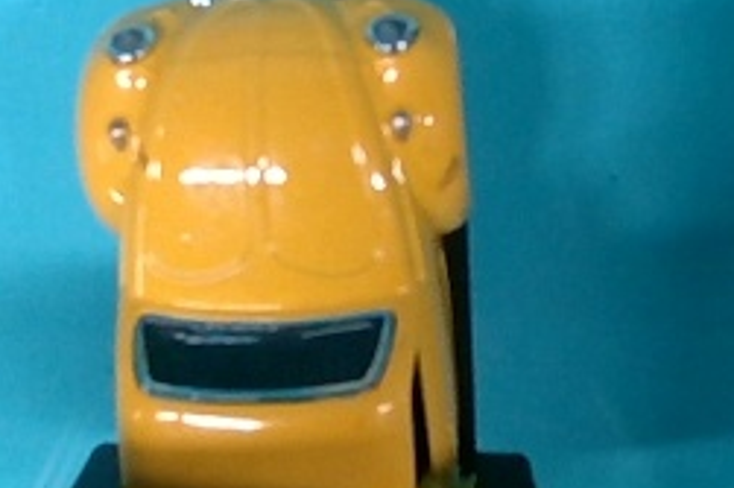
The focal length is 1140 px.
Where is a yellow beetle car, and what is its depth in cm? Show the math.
Position in the image: (276, 346)
Edges: (119, 364), (455, 349)
Apparent size = √((455 - 119)² + (364 - 349)²) = 336 px
Actual size ≈ 4.0 cm
Distance = focal length × actual size / apparent size = 1140 × 4.0 / 336 = 13.6 cm
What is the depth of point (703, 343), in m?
0.184
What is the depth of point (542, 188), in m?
0.176
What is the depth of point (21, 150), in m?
0.177
